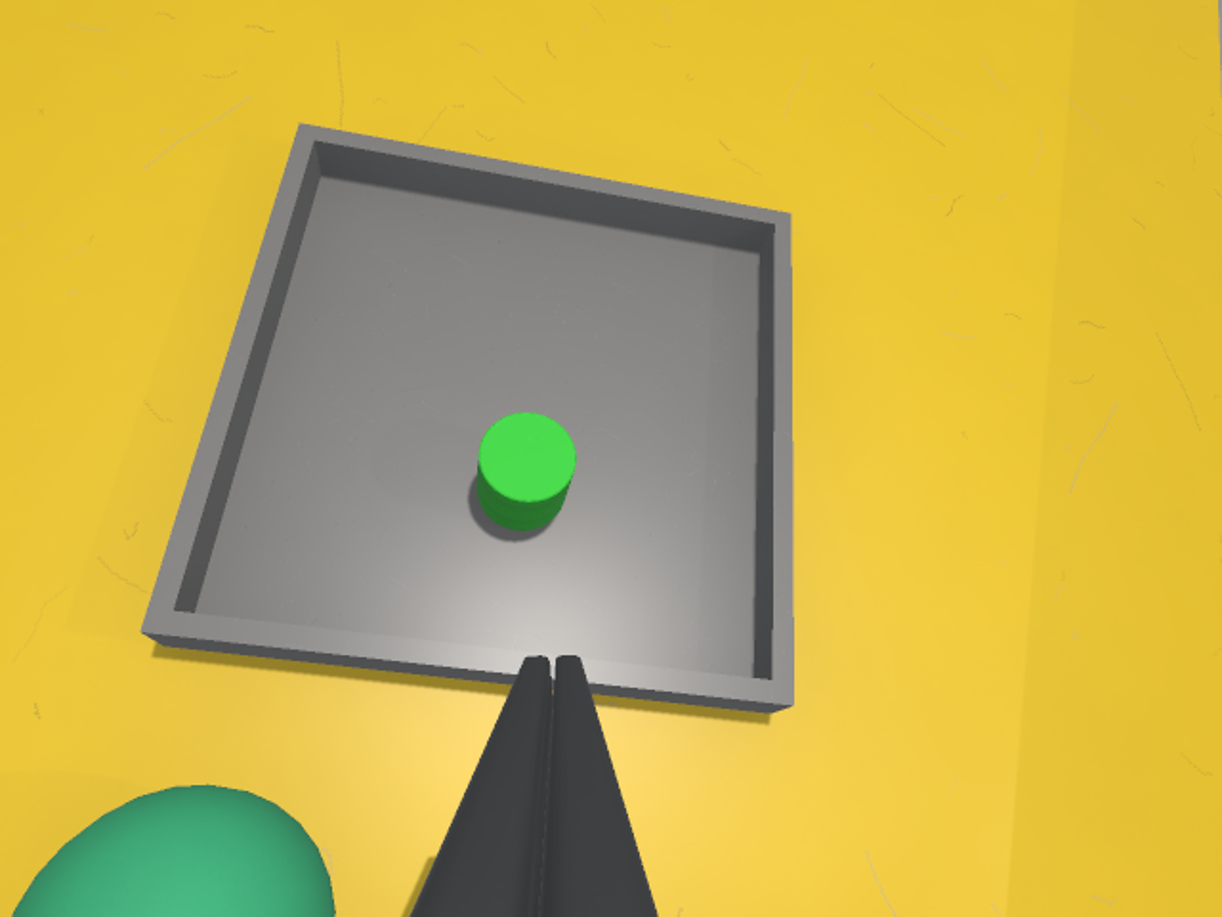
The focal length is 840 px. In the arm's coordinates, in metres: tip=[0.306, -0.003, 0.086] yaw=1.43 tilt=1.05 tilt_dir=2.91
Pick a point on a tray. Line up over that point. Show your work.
Tray: at (455, 341)
Going straight down, the gripper lands at: (503, 762)
Error right in the image ≈ -0.021 m
Error up in the image ≈ 0.138 m
Image right, in the arm's axes = (cos(yaw), sin(yaw)) = (cos(1.43), sin(1.43)) = (0.140, 0.990)
Image up, in the arm's axes = (-sin(yaw), cos(yaw)) = (-0.990, 0.140)
Move = error right · image right + error up · image up = -0.021 · (0.140, 0.990) + 0.138 · (-0.990, 0.140) = (-0.140, -0.001) m
Goal = tip + move = (0.306, -0.003) + (-0.140, -0.001) = (0.166, -0.004) m
Distance to move = √((-0.140)² + (-0.001)²) = 0.140 m
Lined up before the move (within 0.02 m)? 0.140 ≥ 0.02, so no
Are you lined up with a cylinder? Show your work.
Cylinder: at (524, 470)
Going straight down, the gripper lands at: (503, 762)
Error right in the image ≈ 0.002 m
Error up in the image ≈ 0.079 m
Image right, in the arm's axes = (cos(yaw), sin(yaw)) = (cos(1.43), sin(1.43)) = (0.140, 0.990)
Image up, in the arm's axes = (-sin(yaw), cos(yaw)) = (-0.990, 0.140)
Move = error right · image right + error up · image up = 0.002 · (0.140, 0.990) + 0.079 · (-0.990, 0.140) = (-0.078, 0.013) m
Goal = tip + move = (0.306, -0.003) + (-0.078, 0.013) = (0.228, 0.010) m
Distance to move = √((-0.078)² + 0.013²) = 0.079 m
Lined up (within 0.02 m)? 0.079 ≥ 0.02, so no
